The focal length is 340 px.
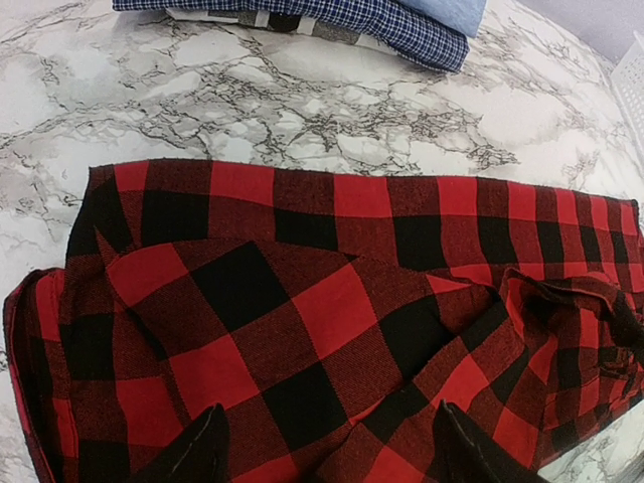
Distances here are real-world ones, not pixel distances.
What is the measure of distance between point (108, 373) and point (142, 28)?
10.23 inches

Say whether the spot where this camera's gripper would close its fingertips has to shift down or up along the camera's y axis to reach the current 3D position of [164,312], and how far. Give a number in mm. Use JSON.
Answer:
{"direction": "up", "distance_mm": 19}

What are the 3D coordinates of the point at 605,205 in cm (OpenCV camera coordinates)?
(32.9, -5.0, 30.9)

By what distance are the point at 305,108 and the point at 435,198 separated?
11.3 centimetres

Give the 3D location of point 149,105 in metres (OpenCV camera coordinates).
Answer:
(-0.126, -0.100, 0.202)

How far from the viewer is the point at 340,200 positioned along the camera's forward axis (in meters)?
0.21

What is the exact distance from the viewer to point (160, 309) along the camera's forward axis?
0.16 m

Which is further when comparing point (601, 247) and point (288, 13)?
point (601, 247)

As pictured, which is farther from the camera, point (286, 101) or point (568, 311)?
point (568, 311)

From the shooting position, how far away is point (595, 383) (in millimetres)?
245

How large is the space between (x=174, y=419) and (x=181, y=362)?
1.27 inches

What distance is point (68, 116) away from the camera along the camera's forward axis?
0.601 ft

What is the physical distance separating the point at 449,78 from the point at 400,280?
0.21 meters

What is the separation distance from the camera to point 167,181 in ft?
0.56

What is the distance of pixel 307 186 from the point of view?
0.20 meters

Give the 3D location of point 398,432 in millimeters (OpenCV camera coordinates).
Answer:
(41, 107, 176)

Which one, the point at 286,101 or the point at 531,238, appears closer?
the point at 286,101

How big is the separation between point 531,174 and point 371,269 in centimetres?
21.3

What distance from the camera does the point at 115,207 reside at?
0.16m

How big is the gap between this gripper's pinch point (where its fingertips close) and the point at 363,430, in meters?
0.09

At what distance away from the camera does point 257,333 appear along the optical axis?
0.18 meters

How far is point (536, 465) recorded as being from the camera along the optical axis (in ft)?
0.63

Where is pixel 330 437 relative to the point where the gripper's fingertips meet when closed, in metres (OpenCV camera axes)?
(0.000, 0.049, 0.072)

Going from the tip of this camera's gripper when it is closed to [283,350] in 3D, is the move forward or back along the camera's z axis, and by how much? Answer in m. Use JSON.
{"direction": "forward", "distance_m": 0.083}

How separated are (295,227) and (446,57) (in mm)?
201

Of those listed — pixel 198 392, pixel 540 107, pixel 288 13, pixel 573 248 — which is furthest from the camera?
pixel 540 107

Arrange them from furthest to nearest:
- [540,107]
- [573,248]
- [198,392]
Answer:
1. [540,107]
2. [573,248]
3. [198,392]
